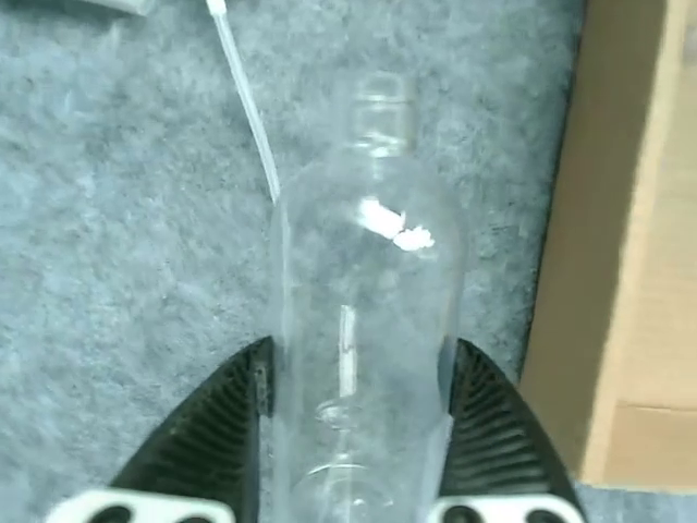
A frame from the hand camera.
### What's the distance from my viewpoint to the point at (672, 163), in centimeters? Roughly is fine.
Depth: 14 cm.

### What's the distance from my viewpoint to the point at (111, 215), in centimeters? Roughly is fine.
Depth: 14 cm.

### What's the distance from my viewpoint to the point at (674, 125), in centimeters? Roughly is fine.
Depth: 14 cm.

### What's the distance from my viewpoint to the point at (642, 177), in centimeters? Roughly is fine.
Depth: 10 cm.

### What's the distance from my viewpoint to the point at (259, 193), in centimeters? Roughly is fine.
Depth: 14 cm.

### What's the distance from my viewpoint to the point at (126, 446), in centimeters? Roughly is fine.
Depth: 15 cm.

